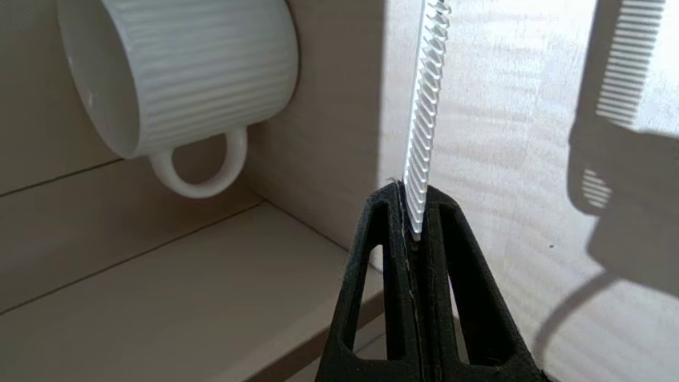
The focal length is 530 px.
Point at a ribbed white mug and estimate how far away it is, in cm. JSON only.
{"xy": [175, 28], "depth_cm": 24.3}
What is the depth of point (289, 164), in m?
0.338
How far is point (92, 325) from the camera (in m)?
0.268
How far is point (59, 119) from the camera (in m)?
0.298
